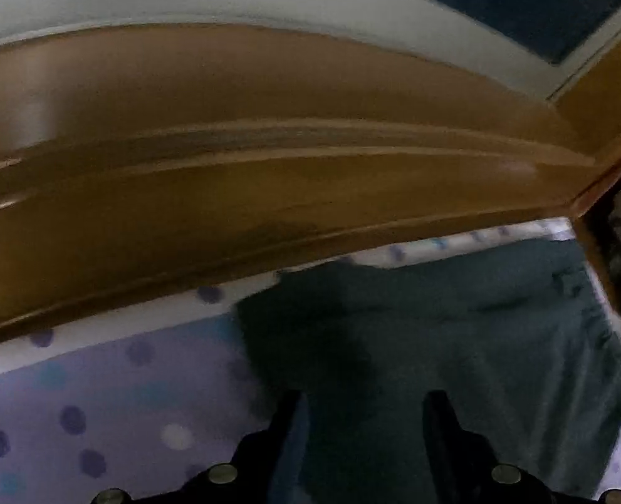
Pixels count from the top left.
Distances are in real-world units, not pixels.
Give me the direct distance from the spot at pixel 272,356 to the spot at pixel 357,384. Reply in plain English.
That's roughly 4.4 cm.
Which is the more faraway one, the spot at pixel 619,173 or the spot at pixel 278,294? Reply in plain English.
The spot at pixel 619,173 is more distant.
Estimate the distance that separates the spot at pixel 286,94 and the spot at pixel 420,253. Reply in plain English.
Straight line: 14.0 cm.
Range to the spot at pixel 420,253? Reply in plain English.
It's 25.5 cm away.
Measure the spot at pixel 278,294 to the spot at pixel 182,356, straight line. Reply in plain English.
I get 5.8 cm.
Does the spot at pixel 357,384 lie beyond 30 cm of the camera? Reply YES or NO.
NO.
